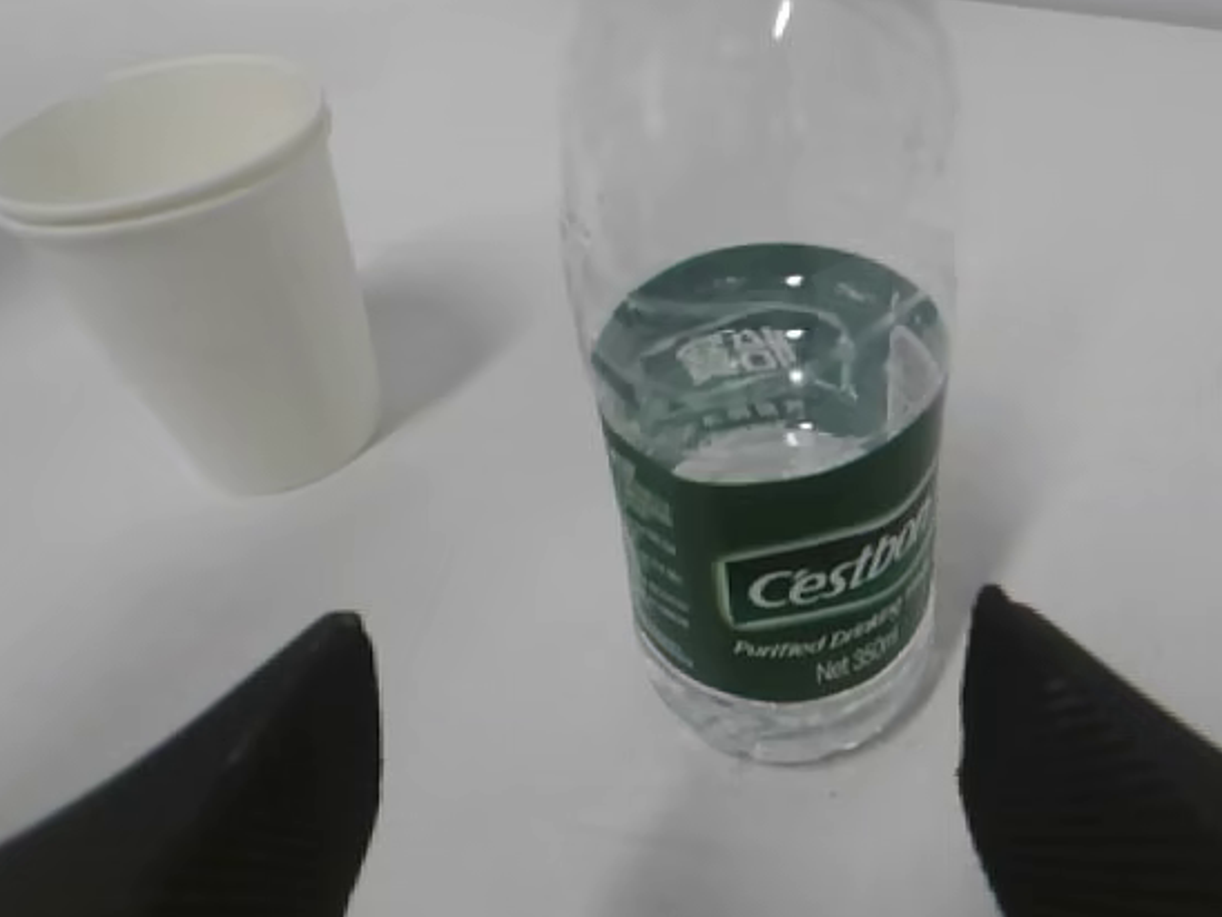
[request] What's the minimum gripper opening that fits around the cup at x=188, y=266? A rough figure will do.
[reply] about 0.06 meters
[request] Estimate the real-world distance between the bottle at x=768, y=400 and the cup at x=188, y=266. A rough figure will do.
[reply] about 0.14 meters
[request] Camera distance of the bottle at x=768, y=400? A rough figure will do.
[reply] about 0.15 meters
